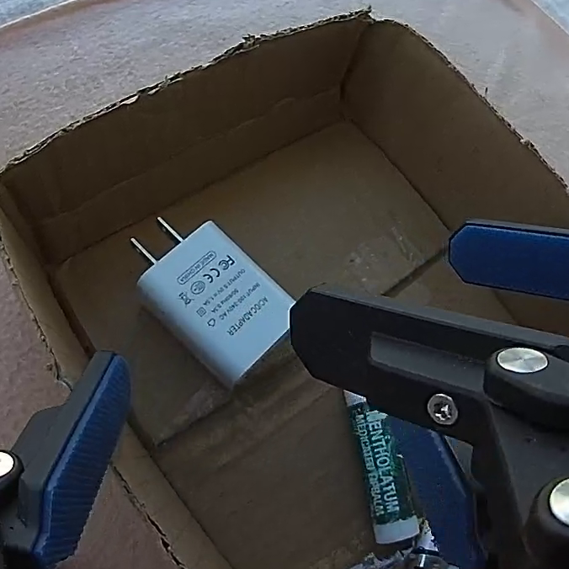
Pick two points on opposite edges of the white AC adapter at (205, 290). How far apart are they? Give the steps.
Real size ≈ 3.6 cm
Opposite edges: (168, 328), (244, 252)
Size in pixels = sqrt((244 - 168)^2 + (328 - 252)^2) = 107 px
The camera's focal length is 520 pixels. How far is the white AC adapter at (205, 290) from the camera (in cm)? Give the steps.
Depth = focal length * real size / size in pixels = 520 * 3.6 / 107 = 17.5 cm
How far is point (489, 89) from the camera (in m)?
0.289
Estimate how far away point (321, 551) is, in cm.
15.4
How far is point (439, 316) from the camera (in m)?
0.080
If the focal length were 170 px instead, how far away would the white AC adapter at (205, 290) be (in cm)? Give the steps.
Depth = focal length * real size / size in pixels = 170 * 3.6 / 107 = 5.7 cm
